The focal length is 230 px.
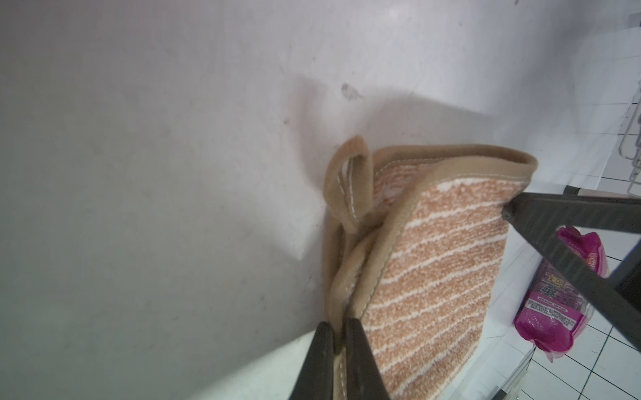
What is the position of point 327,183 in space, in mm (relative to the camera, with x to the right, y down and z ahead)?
(3, -6, 79)

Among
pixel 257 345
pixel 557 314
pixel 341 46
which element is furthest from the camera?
pixel 557 314

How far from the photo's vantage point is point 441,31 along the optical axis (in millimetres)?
86

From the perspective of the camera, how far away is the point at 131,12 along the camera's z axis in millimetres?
44

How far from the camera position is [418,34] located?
8.0 centimetres

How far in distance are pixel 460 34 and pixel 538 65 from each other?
95mm

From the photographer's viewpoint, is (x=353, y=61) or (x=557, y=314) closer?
(x=353, y=61)

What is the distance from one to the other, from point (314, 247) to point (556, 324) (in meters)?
0.372

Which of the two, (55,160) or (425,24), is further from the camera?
(425,24)

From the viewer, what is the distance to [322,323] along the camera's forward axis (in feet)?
0.291

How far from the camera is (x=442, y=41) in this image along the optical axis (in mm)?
88

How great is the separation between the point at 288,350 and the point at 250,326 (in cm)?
2.5

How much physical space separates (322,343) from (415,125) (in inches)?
3.37

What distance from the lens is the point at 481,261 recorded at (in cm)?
13.1

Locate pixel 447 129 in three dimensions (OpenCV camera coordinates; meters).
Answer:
(0.060, -0.031, 0.105)

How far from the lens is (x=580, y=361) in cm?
50.0

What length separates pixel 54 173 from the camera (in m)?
0.044

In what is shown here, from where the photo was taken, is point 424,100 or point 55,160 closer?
point 55,160

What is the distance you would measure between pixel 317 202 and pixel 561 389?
0.827 metres

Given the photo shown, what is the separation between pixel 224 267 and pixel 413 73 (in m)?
0.091

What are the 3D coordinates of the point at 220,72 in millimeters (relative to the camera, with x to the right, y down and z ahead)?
(-23, -28, 53)

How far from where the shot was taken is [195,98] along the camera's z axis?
0.172 feet

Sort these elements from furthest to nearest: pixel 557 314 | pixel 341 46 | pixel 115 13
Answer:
pixel 557 314, pixel 341 46, pixel 115 13
